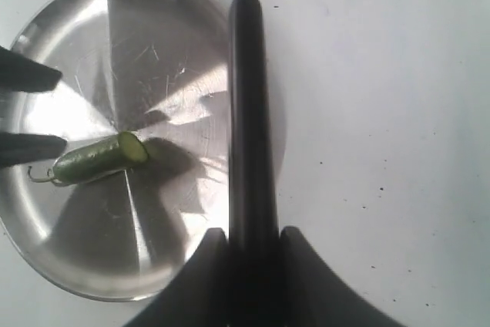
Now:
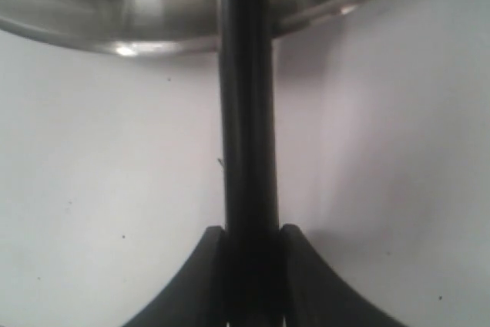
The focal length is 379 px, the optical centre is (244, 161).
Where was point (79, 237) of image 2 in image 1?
out of view
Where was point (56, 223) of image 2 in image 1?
out of view
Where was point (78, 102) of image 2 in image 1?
out of view
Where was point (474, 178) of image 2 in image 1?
out of view
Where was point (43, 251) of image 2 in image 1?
out of view
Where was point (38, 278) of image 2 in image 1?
out of view
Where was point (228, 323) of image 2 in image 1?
on the gripper
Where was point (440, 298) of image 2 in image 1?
out of view
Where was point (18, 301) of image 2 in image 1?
out of view
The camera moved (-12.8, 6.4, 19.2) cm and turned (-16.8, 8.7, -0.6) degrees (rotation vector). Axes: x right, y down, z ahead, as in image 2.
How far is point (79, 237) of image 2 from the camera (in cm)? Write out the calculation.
Match in image 1: out of view, so can't triangulate
Depth ≈ 14.7 cm
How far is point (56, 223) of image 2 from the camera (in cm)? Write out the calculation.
Match in image 1: out of view, so can't triangulate
Depth ≈ 14.7 cm
